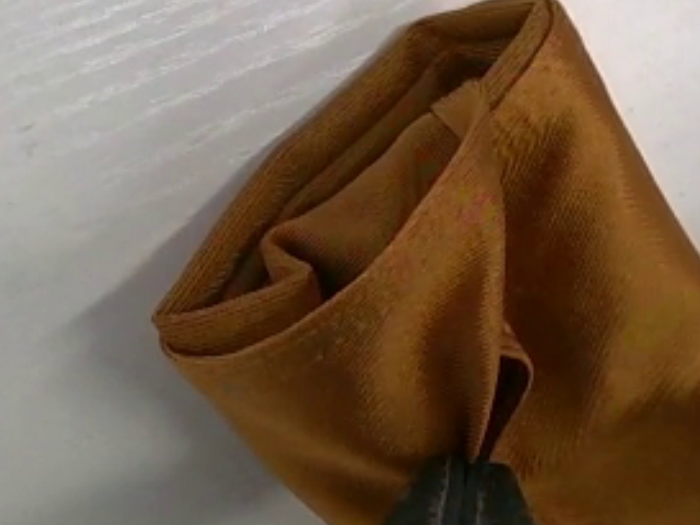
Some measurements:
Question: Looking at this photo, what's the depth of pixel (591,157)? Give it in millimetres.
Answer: 154 millimetres.

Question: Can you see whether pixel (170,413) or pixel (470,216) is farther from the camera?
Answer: Pixel (170,413).

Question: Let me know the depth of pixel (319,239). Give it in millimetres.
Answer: 144 millimetres.

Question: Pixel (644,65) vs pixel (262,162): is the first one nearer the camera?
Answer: No.

